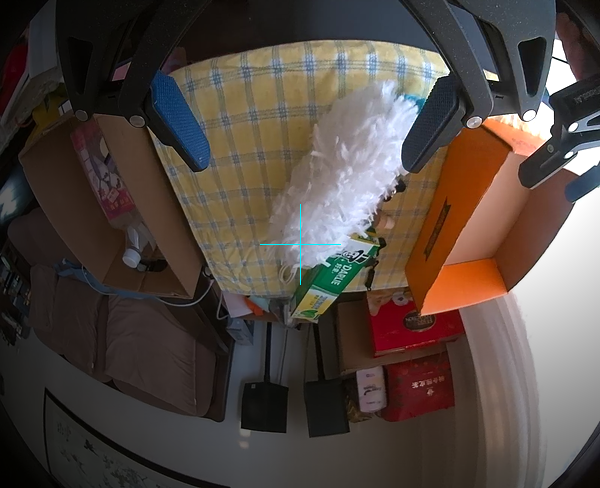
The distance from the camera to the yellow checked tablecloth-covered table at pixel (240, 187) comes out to 26.7cm.
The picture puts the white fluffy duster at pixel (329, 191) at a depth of 17.1cm.
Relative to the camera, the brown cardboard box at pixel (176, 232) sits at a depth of 29.6cm.
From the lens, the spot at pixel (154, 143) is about 20.8cm away.
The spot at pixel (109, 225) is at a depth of 37.0cm.
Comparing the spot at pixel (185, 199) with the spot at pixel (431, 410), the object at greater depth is the spot at pixel (431, 410).
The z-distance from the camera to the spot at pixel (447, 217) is 23.2cm.
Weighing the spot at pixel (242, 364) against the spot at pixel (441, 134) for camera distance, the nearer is the spot at pixel (441, 134).
